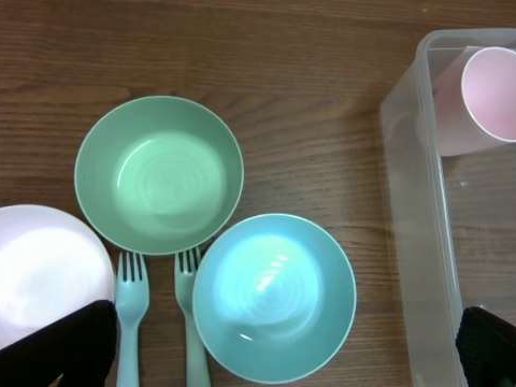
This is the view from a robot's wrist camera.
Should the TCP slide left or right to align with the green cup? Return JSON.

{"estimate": "left"}

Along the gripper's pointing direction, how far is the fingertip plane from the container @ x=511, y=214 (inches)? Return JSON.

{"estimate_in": 9.2}

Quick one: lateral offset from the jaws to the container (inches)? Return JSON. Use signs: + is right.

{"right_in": 8.8}

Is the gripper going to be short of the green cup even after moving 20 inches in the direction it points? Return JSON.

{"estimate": false}

